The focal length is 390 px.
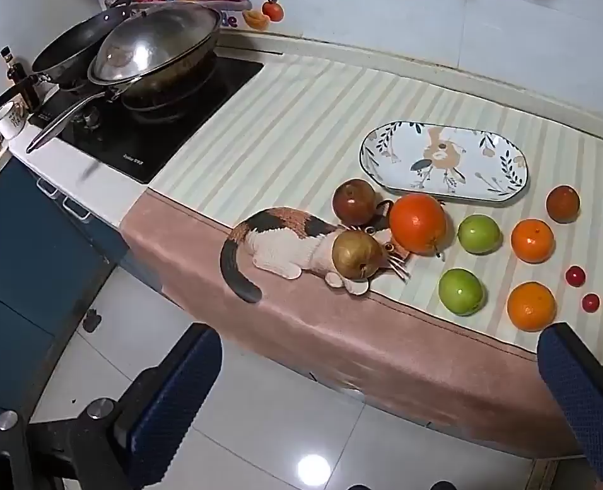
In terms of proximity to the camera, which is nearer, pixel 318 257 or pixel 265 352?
pixel 318 257

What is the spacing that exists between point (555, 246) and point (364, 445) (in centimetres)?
87.0

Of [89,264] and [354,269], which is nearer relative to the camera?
[354,269]

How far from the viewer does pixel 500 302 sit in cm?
45.8

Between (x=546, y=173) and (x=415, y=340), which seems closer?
(x=415, y=340)

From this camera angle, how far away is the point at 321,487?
1.019 m

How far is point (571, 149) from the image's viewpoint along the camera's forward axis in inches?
22.40

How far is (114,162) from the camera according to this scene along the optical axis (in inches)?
29.12

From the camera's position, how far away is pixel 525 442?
0.472 meters

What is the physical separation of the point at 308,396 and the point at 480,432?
2.374ft

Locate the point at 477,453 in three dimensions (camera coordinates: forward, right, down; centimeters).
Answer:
(97.9, 50.4, 66.0)

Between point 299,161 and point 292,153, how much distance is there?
2.4 centimetres

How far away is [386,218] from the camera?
56.1 cm

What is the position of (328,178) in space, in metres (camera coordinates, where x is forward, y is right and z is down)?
(0.622, 0.044, -0.108)

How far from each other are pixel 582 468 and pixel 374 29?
136.2 centimetres

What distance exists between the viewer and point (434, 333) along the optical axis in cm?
45.6

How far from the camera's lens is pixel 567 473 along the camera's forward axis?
32.62 inches

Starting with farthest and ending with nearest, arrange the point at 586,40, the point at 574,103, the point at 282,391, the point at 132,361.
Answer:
the point at 132,361 → the point at 282,391 → the point at 574,103 → the point at 586,40

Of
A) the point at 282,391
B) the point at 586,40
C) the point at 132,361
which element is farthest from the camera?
the point at 132,361

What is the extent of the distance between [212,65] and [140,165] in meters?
0.265

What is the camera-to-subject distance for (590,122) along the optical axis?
56.3 cm

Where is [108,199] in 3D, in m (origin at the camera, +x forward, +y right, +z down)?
(0.689, -0.382, -0.078)

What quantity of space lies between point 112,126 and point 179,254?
1.470 ft
